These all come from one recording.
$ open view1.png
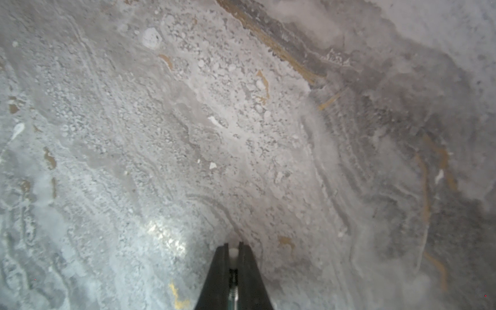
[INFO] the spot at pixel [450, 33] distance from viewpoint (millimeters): 99
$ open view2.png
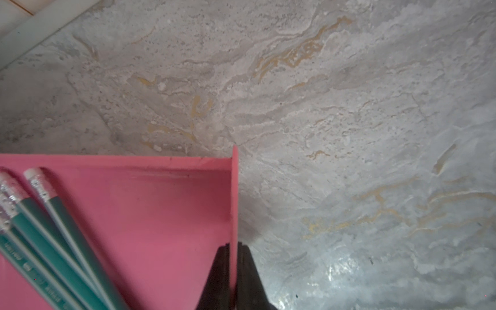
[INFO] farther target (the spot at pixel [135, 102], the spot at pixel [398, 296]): spot at pixel [398, 296]
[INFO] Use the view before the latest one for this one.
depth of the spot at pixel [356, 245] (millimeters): 101
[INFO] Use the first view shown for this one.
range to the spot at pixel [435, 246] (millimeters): 102
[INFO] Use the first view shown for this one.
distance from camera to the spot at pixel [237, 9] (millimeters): 95
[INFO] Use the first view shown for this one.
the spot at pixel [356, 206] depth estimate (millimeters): 100
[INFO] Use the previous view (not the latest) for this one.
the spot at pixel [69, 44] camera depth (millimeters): 93
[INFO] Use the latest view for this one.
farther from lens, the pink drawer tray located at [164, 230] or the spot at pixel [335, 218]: spot at pixel [335, 218]
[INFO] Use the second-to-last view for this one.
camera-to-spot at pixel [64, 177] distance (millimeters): 95
